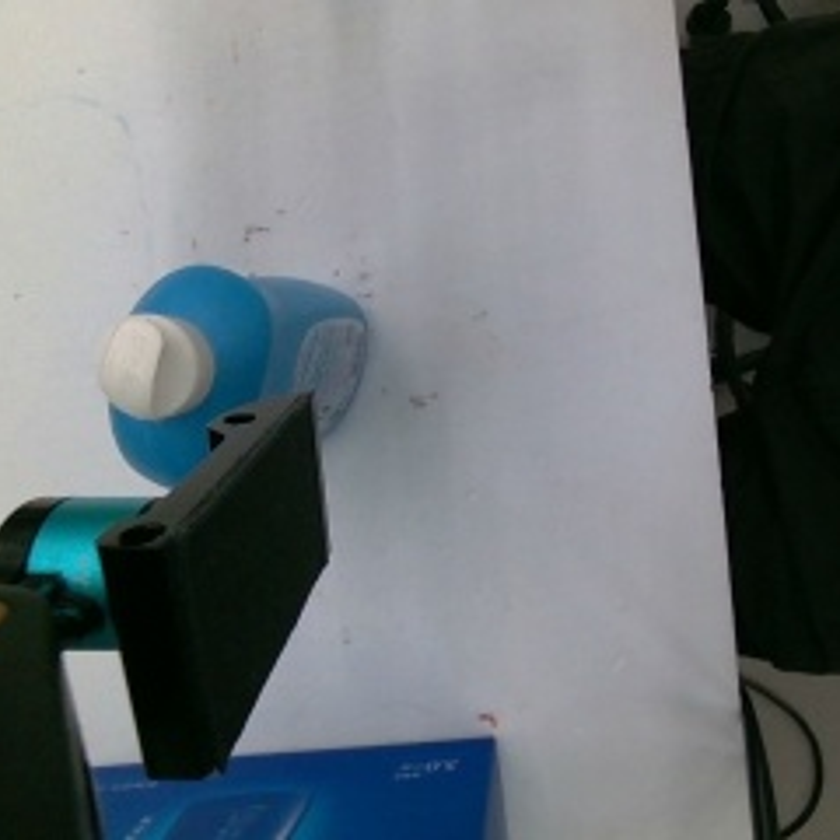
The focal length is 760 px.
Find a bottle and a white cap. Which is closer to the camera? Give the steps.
Bottle: at (229, 341), depth ~ 25.4 cm
White cap: at (155, 372), depth ~ 22.7 cm
Depths: 22.7 < 25.4
Closer: white cap
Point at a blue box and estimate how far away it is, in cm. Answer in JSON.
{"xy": [414, 792], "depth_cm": 39.1}
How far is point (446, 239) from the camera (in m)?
0.418
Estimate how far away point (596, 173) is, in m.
0.415
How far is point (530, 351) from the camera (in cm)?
42.3
